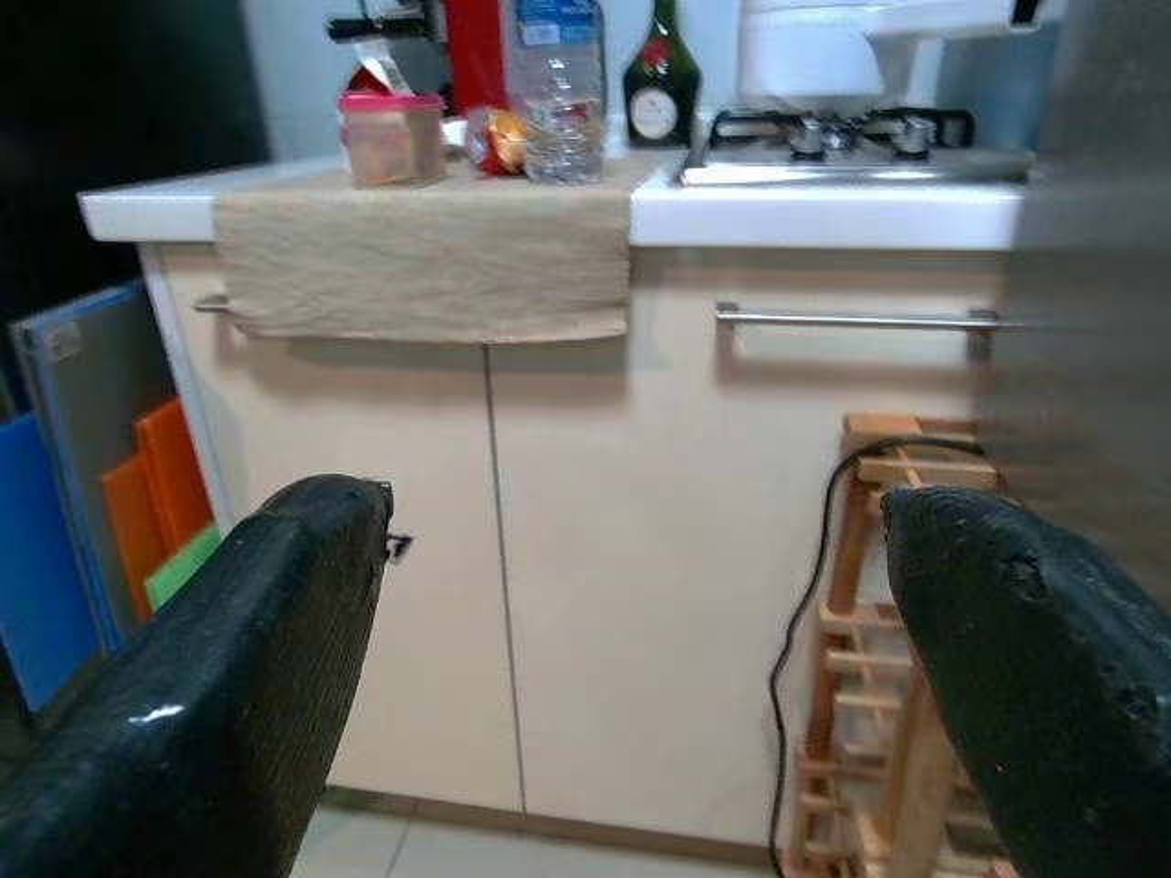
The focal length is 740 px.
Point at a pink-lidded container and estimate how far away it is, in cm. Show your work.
Pixel: (388, 139)
Edge pixels: (343, 140), (440, 133)
Span in pixels = sqrt((440 - 343)^2 + (140 - 133)^2) = 97 px
Physical span: about 7.6 cm
Depth = focal length * physical span / span in pixels = 740 * 7.6 / 97 = 58.0 cm
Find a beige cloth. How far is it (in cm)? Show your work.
Pixel: (432, 266)
Edge pixels: (216, 252), (630, 265)
Span in pixels = sqrt((630 - 216)^2 + (265 - 252)^2) = 414 px
Physical span: about 33.0 cm
Depth = focal length * physical span / span in pixels = 740 * 33.0 / 414 = 59.0 cm
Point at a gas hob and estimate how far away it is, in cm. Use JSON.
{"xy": [842, 147], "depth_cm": 58.8}
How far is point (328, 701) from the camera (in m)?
0.079
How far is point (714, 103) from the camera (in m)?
0.926
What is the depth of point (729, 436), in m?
0.589
